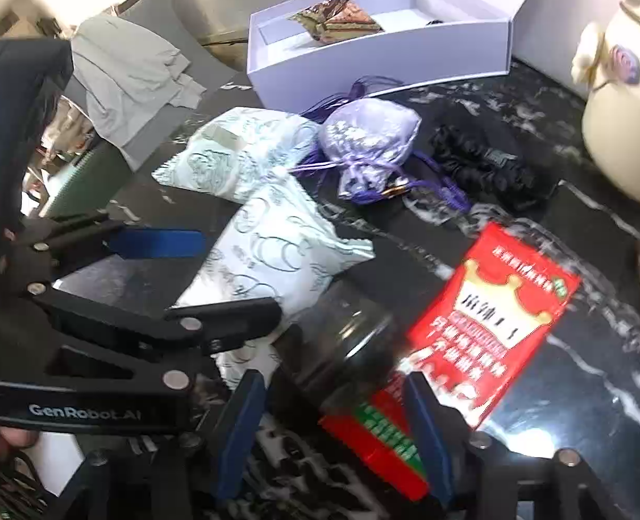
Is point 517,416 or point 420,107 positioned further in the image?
point 420,107

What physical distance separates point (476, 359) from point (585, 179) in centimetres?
15.1

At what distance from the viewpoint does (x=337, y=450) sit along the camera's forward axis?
0.441 feet

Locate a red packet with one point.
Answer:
(496, 308)

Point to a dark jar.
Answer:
(345, 349)

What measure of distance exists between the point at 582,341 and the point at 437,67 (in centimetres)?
24.5

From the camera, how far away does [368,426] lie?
0.130m

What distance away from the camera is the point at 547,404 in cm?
10.8

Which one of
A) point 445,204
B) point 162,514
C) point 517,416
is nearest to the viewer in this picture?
point 162,514

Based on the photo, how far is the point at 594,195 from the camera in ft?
0.485

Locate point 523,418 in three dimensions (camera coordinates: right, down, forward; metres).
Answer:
(0.092, 0.070, 0.109)

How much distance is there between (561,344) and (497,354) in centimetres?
3.7

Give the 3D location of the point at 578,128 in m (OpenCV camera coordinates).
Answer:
(0.205, -0.111, 0.178)

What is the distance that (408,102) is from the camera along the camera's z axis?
243 millimetres

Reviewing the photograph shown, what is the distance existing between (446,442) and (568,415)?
0.091 m

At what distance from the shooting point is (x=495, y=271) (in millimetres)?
143

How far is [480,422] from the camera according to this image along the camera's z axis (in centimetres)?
11.4

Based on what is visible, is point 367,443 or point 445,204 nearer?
point 367,443

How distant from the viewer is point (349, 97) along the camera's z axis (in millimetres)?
251
